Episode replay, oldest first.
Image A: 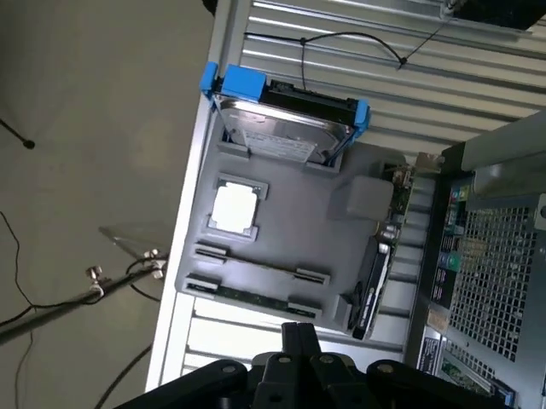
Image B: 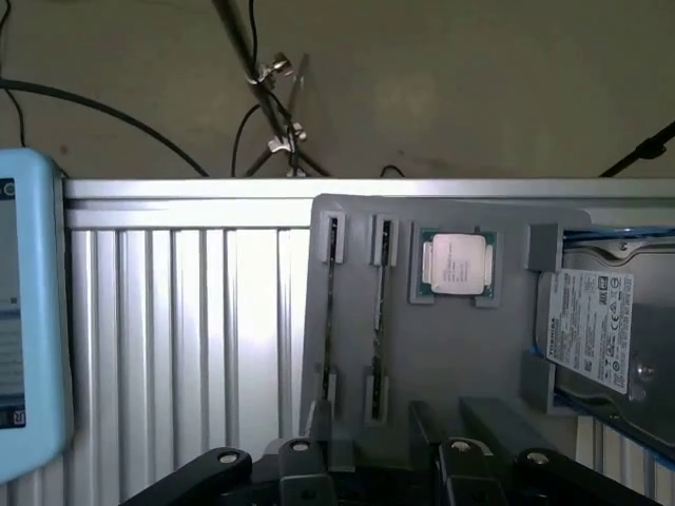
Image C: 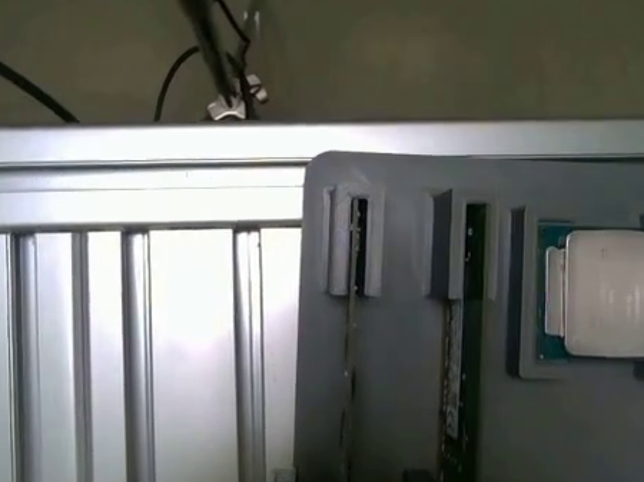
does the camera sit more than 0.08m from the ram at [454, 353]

yep

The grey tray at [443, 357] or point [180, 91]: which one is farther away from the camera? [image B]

point [180, 91]

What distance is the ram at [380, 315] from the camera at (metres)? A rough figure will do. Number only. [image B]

0.29

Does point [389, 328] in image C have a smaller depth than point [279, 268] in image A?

yep

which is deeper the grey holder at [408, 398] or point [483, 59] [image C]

point [483, 59]

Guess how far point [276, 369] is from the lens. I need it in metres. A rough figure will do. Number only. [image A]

0.10

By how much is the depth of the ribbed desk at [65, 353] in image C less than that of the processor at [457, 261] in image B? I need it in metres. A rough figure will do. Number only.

0.10

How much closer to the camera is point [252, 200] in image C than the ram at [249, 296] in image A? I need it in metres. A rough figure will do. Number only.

0.16

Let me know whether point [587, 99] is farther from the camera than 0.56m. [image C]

yep

